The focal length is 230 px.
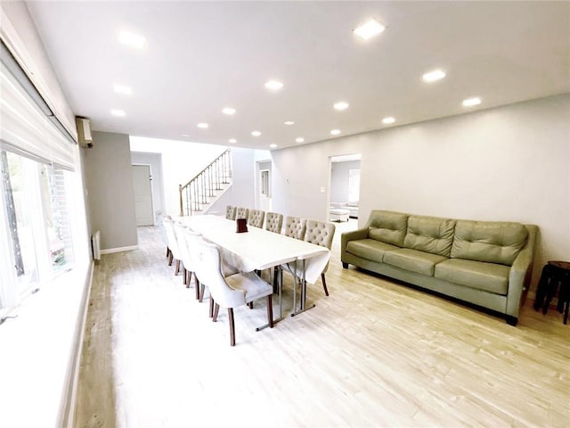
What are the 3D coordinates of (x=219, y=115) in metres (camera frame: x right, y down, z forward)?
(-0.99, -1.49, 3.54)

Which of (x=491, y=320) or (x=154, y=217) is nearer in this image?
(x=491, y=320)

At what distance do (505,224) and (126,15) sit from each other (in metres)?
4.34

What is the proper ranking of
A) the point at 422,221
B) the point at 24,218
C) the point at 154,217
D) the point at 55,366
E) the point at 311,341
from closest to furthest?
1. the point at 55,366
2. the point at 24,218
3. the point at 311,341
4. the point at 422,221
5. the point at 154,217

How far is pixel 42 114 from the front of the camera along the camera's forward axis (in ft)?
6.07

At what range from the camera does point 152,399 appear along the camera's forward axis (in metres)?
1.60

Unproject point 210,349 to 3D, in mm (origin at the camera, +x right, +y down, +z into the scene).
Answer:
(-668, 1211, 2100)

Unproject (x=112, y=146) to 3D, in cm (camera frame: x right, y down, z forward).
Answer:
(-353, -138, 479)

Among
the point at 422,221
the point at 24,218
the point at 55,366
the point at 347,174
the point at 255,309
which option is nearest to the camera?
the point at 55,366

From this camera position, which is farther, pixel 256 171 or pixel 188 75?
pixel 256 171

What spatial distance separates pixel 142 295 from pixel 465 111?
5123 millimetres

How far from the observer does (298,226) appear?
355 cm

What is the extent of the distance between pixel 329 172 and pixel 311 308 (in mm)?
3661

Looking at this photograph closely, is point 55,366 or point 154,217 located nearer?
point 55,366

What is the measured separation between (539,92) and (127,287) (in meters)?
5.70

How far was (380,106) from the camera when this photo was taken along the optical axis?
314 centimetres

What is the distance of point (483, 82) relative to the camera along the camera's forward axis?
237 cm

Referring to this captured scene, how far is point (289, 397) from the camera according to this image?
1.63 meters

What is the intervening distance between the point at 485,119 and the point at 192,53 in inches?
149

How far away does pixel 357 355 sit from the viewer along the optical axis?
6.64 ft

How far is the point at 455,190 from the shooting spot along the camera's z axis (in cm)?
360

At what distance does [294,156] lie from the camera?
21.3 feet

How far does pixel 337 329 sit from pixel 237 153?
6699 mm
